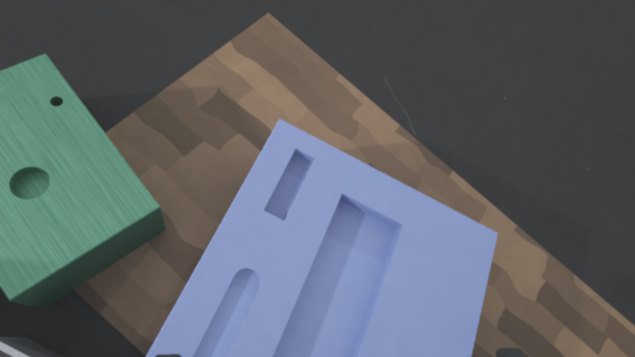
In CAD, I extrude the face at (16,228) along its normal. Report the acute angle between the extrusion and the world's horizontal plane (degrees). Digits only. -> 90
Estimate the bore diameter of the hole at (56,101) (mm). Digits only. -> 6
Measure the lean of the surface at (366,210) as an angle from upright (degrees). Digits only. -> 4
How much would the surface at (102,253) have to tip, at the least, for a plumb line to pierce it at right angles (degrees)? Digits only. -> 90
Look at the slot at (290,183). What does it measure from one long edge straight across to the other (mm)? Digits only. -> 11
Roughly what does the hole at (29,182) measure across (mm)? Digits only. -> 15
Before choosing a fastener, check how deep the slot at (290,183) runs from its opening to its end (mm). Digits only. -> 5
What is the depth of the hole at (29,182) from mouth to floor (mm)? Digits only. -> 6
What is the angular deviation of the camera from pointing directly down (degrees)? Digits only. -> 27
